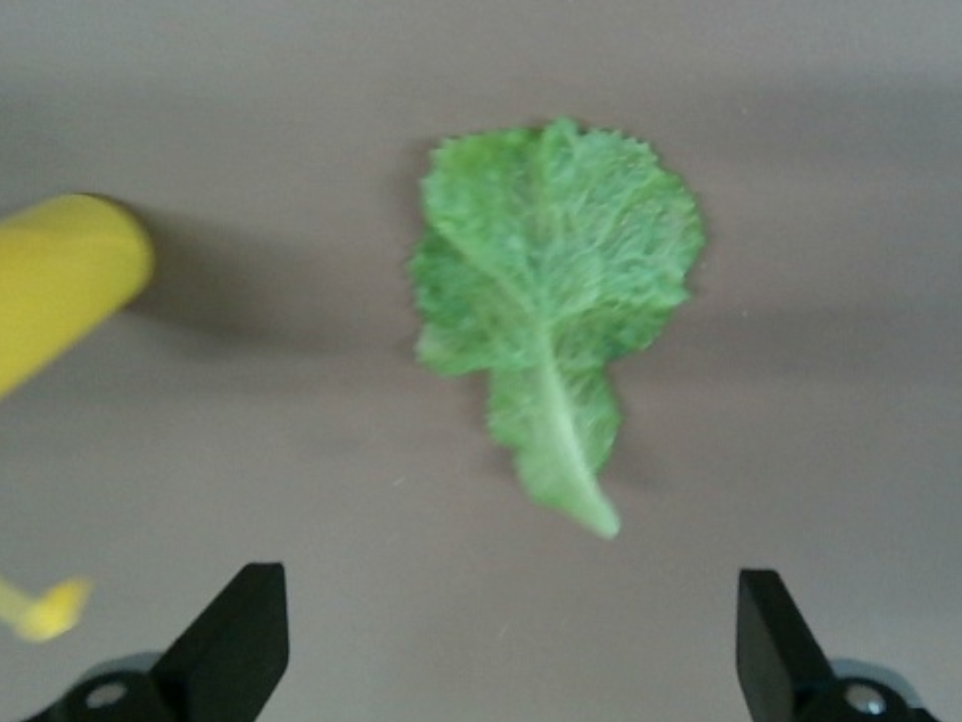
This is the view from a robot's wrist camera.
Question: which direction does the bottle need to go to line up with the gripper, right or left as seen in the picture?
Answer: right

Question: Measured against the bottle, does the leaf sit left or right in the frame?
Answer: right

